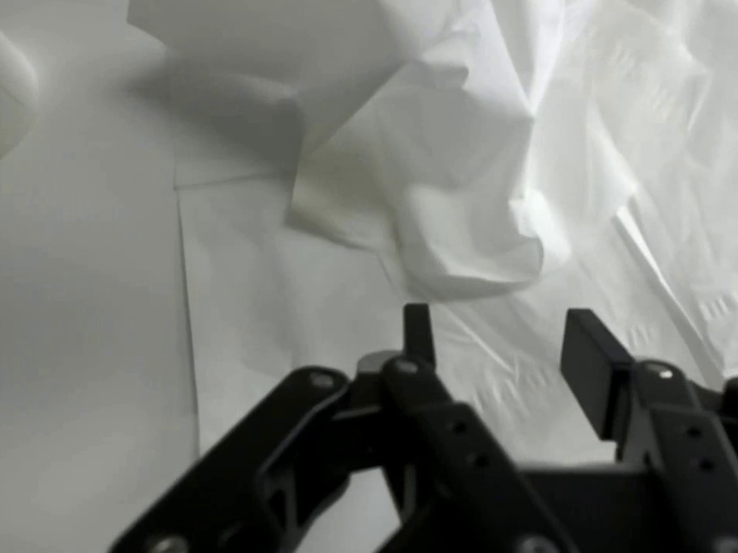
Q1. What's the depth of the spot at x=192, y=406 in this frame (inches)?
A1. About 8.6 inches from the camera.

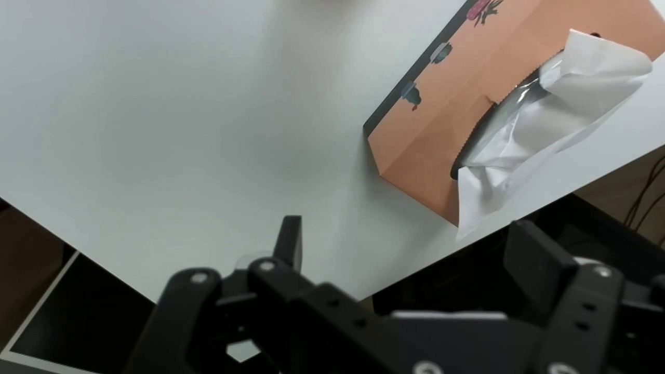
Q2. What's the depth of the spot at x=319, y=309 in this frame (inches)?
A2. About 3.5 inches from the camera.

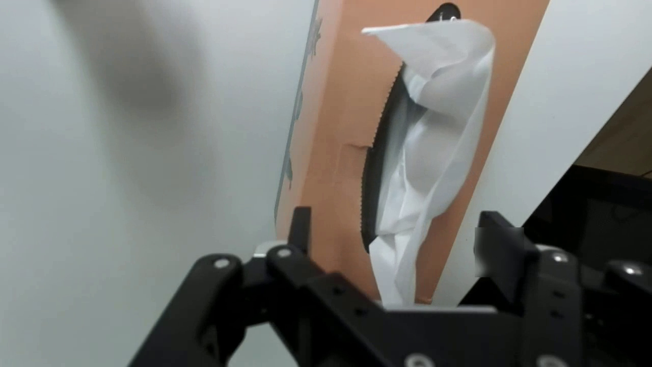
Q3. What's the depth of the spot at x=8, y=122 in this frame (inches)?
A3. About 11.7 inches from the camera.

